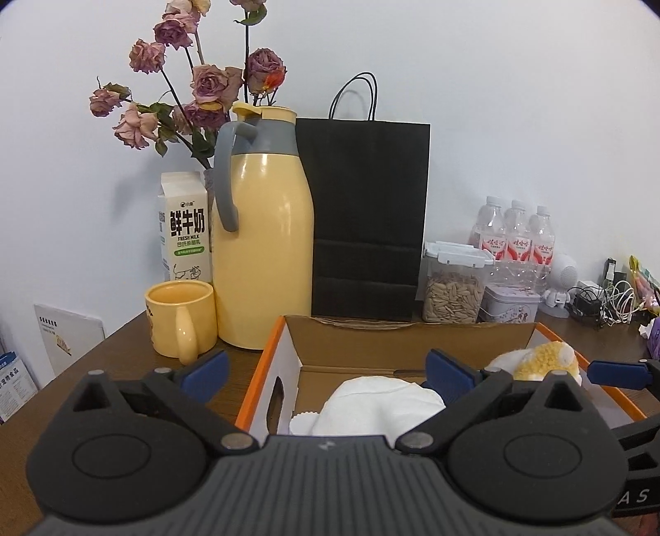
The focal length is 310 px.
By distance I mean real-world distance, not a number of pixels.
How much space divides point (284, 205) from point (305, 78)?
0.34 m

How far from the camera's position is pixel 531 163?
52.0 cm

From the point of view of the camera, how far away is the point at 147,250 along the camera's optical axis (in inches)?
25.27

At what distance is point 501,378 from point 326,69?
617 mm

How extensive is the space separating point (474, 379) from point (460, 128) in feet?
1.89

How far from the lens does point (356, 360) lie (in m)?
0.35

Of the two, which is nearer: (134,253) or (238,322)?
(238,322)

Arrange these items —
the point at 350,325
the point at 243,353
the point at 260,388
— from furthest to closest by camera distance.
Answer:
the point at 243,353 > the point at 350,325 > the point at 260,388

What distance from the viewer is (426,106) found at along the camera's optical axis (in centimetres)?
51.6

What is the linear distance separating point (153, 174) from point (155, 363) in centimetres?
46.7

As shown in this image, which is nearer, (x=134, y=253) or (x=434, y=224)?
(x=434, y=224)

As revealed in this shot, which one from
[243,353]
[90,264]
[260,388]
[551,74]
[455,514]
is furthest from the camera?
[90,264]

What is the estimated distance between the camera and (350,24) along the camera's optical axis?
18.71 inches

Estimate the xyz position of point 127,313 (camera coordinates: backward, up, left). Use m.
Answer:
(-0.696, -0.100, 0.538)

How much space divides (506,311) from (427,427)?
0.50m

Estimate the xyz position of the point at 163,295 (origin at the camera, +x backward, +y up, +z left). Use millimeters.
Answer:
(-382, -28, 226)

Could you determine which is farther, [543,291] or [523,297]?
[543,291]

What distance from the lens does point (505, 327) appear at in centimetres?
33.2

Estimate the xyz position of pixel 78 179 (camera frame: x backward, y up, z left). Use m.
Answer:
(-0.609, 0.263, 0.686)

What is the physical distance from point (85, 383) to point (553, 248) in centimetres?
70.9

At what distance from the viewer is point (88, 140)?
1.897 ft

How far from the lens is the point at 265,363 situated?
23.7cm

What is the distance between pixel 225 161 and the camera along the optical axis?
0.965ft
